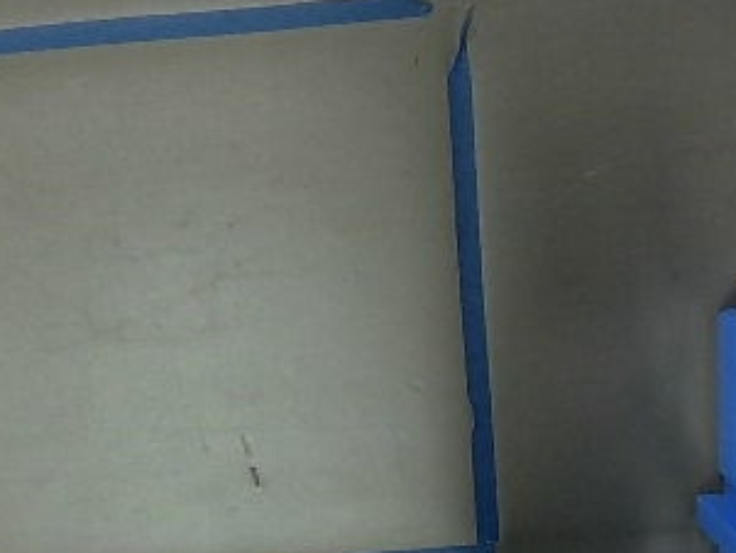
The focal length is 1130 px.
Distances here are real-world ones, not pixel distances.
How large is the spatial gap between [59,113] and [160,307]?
0.091 metres

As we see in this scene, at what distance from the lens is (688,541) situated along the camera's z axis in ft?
1.628

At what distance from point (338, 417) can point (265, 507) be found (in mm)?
53

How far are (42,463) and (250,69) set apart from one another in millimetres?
196

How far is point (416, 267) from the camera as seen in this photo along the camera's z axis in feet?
1.606

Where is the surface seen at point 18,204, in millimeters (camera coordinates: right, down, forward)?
(-150, -30, 494)

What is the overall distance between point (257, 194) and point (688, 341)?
19.6 cm

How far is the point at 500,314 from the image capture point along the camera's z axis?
0.490m

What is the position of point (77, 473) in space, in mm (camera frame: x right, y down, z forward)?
(-130, 88, 504)

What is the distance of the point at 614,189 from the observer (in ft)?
1.585

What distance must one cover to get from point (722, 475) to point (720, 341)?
0.196ft

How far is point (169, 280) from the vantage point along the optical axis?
494 millimetres

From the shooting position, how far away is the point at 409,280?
0.490m

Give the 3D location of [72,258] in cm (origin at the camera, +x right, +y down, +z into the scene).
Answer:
(-12.8, -0.8, 49.5)

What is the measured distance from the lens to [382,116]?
484mm

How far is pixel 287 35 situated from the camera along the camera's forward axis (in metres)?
0.483

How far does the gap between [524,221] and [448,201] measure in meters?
0.033

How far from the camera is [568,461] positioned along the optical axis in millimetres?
494
